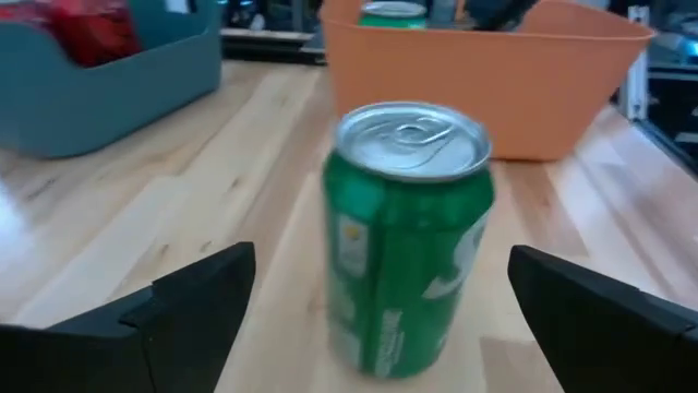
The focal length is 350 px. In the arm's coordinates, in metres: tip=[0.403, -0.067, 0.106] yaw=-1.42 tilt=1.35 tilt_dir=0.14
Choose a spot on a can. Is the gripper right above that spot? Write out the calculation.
Can: pixel (409, 236)
Where the gripper would land: below the image
Error right in the image: about 0.010 m
Error up in the image: about 0.013 m
Image right, in the arm's axes = (cos(yaw), sin(yaw)) = (cos(-1.42), sin(-1.42)) = (0.150, -0.989)
Image up, in the arm's axes = (-sin(yaw), cos(yaw)) = (0.989, 0.150)
Move = error right * image right + error up * image up = 0.010 * (0.150, -0.989) + 0.013 * (0.989, 0.150) = (0.014, -0.008) m
New position = tip + move = (0.403, -0.067) + (0.014, -0.008) = (0.417, -0.075) m
Length of the move = sqrt(0.014^2 + (-0.008)^2) = 0.016 m
Lined up (within 0.02 m)? 0.016 < 0.02, so yes
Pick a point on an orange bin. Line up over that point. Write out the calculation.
Orange bin: pixel (492, 75)
Where the gripper would land: below the image
Error right in the image: about 0.109 m
Error up in the image: about 0.224 m
Image right, in the arm's axes = (cos(yaw), sin(yaw)) = (cos(-1.42), sin(-1.42)) = (0.150, -0.989)
Image up, in the arm's axes = (-sin(yaw), cos(yaw)) = (0.989, 0.150)
Move = error right * image right + error up * image up = 0.109 * (0.150, -0.989) + 0.224 * (0.989, 0.150) = (0.238, -0.074) m
New position = tip + move = (0.403, -0.067) + (0.238, -0.074) = (0.641, -0.141) m
Length of the move = sqrt(0.238^2 + (-0.074)^2) = 0.249 m
Lined up before moving (within 0.02 m)? 0.249 >= 0.02, so no
